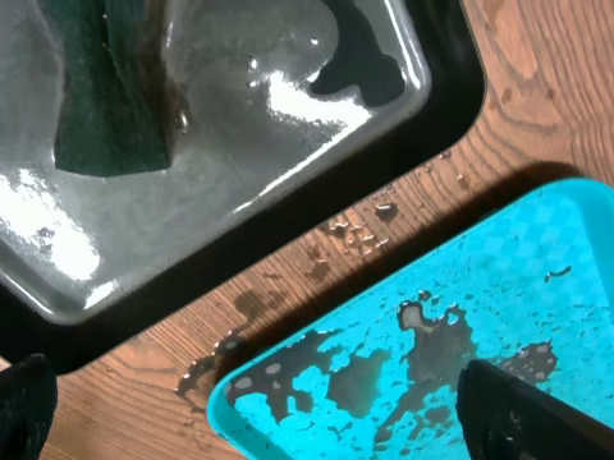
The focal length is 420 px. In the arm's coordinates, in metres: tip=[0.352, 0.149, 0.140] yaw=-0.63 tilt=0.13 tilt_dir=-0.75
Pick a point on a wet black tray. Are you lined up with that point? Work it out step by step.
Wet black tray: at (186, 179)
Going straight down, the gripper lands at: (221, 174)
Offset right in the picture ≈ -0.018 m
Offset up in the picture ≈ -0.002 m
Picture right, in the arm's axes = (cos(yaw), sin(yaw)) = (cos(-0.63), sin(-0.63)) = (0.808, -0.589)
Picture up, in the arm's axes = (-sin(yaw), cos(yaw)) = (0.589, 0.808)
Move = offset right × picture right + offset up × picture up = -0.018 × (0.808, -0.589) + (-0.002) × (0.589, 0.808) = (-0.016, 0.009) m
Target = tip + move = (0.352, 0.149) + (-0.016, 0.009) = (0.336, 0.158) m
Distance to move = √((-0.016)² + 0.009²) = 0.018 m
Lined up (within 0.02 m)? 0.018 < 0.02, so yes
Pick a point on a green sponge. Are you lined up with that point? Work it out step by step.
Green sponge: at (109, 109)
Going straight down, the gripper lands at: (221, 174)
Offset right in the picture ≈ -0.046 m
Offset up in the picture ≈ 0.041 m
Picture right, in the arm's axes = (cos(yaw), sin(yaw)) = (cos(-0.63), sin(-0.63)) = (0.808, -0.589)
Picture up, in the arm's axes = (-sin(yaw), cos(yaw)) = (0.589, 0.808)
Move = offset right × picture right + offset up × picture up = -0.046 × (0.808, -0.589) + 0.041 × (0.589, 0.808) = (-0.013, 0.060) m
Target = tip + move = (0.352, 0.149) + (-0.013, 0.060) = (0.339, 0.209) m
Distance to move = √((-0.013)² + 0.060²) = 0.061 m
Lined up (within 0.02 m)? 0.061 ≥ 0.02, so no
